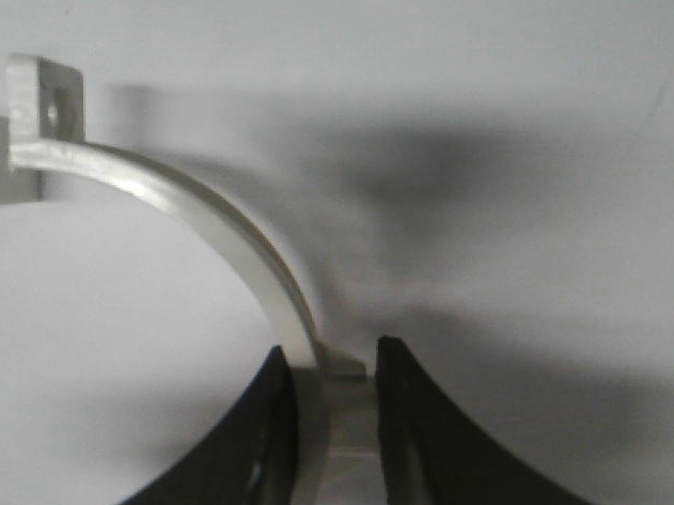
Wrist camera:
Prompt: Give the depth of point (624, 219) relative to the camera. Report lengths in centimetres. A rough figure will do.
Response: roughly 14 cm

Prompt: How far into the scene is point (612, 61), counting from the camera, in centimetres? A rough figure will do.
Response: roughly 13 cm

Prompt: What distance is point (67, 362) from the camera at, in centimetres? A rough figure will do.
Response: roughly 14 cm

